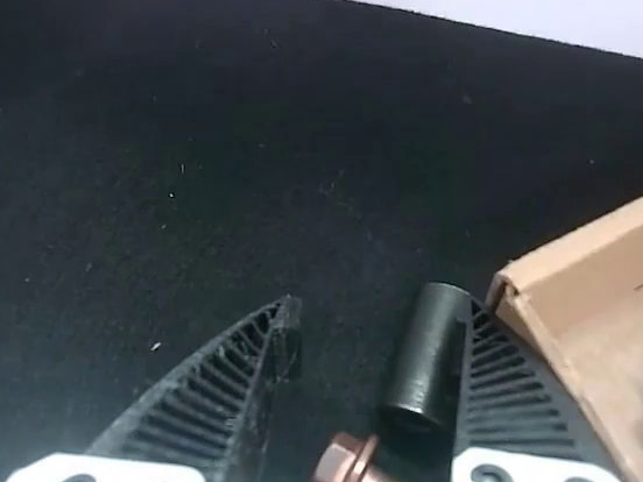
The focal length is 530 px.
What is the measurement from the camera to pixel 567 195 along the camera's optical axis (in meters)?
0.169

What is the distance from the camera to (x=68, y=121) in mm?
195

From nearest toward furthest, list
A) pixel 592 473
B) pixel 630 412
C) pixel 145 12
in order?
1. pixel 592 473
2. pixel 630 412
3. pixel 145 12

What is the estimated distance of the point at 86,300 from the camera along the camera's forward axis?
0.519ft

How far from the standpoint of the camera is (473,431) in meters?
0.087

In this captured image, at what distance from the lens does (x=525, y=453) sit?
0.277 feet

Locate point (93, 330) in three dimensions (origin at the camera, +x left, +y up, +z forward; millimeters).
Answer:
(65, -26, 153)

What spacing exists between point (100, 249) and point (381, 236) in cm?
8.8

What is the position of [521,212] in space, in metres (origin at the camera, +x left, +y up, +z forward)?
(-0.062, 0.009, 0.165)

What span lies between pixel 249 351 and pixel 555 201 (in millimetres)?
111

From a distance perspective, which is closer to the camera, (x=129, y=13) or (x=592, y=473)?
(x=592, y=473)

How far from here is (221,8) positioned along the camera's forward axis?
228 millimetres

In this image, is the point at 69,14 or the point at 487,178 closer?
the point at 487,178

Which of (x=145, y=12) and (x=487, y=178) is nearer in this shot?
(x=487, y=178)

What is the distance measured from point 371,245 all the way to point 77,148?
0.363 ft

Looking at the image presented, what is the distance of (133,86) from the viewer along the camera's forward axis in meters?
0.203

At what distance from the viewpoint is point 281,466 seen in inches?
5.26

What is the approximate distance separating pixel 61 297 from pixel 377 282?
9.5cm

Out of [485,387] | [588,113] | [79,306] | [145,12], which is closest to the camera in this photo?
[485,387]

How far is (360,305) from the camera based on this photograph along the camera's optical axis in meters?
0.151

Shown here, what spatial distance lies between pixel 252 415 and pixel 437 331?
55 millimetres

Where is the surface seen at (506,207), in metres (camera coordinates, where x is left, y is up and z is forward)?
(-0.058, 0.010, 0.166)

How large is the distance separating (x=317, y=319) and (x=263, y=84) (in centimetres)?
10.0
